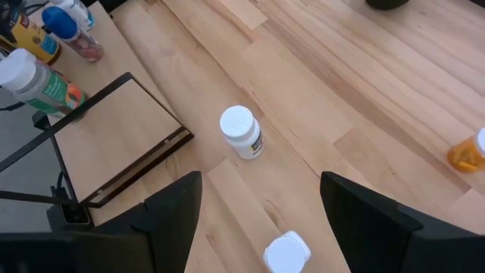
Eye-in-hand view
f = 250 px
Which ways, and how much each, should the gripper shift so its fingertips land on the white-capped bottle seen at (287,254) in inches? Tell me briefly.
Travel 1.5 inches right, 5.7 inches down and 4.0 inches forward.
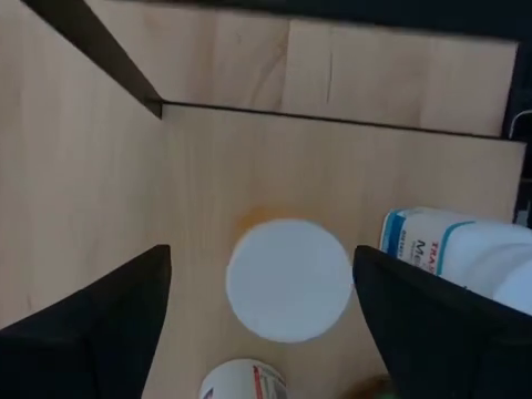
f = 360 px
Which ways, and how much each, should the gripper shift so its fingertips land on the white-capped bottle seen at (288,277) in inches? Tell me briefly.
Travel 0.4 inches right, 0.5 inches down and 0.6 inches forward.
